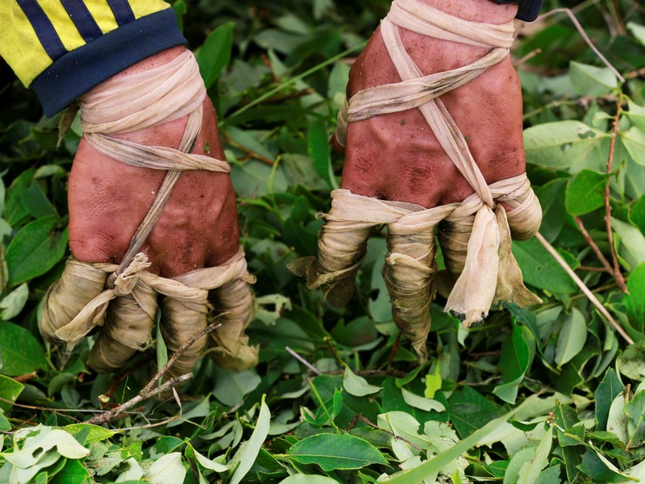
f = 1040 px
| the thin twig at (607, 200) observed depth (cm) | 63 |
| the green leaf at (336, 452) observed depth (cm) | 53 |
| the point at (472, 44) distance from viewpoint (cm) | 52 |
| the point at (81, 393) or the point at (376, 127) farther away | point at (81, 393) |
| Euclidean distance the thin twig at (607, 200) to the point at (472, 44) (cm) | 17 |
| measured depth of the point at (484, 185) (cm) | 53 |
